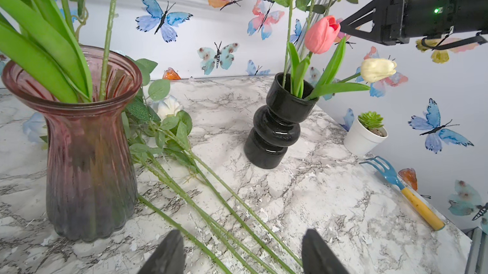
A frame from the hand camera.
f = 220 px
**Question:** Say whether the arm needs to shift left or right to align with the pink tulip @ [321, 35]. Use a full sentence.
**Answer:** Relative to the gripper, the pink tulip @ [321, 35] is on the right.

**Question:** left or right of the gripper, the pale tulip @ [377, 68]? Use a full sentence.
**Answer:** The lateral correction needed for the pale tulip @ [377, 68] is to the right.

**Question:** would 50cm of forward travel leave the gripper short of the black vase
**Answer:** Nope.

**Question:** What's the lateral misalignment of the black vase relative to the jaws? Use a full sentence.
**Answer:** To line the gripper up with the black vase, it needs to move 7.3cm right.

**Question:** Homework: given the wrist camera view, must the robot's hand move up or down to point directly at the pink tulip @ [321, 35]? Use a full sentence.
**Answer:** In the camera picture, the jaws need to travel toward the pink tulip @ [321, 35] by going up.

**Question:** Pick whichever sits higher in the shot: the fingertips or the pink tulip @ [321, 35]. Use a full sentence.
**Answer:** In the shot, the pink tulip @ [321, 35] appears higher than the fingertips.

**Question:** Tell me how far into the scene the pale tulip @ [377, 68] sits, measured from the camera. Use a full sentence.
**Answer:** The pale tulip @ [377, 68] is at a depth of 30.6cm.

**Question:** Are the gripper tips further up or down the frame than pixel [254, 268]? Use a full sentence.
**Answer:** The gripper tips are further up in the frame.

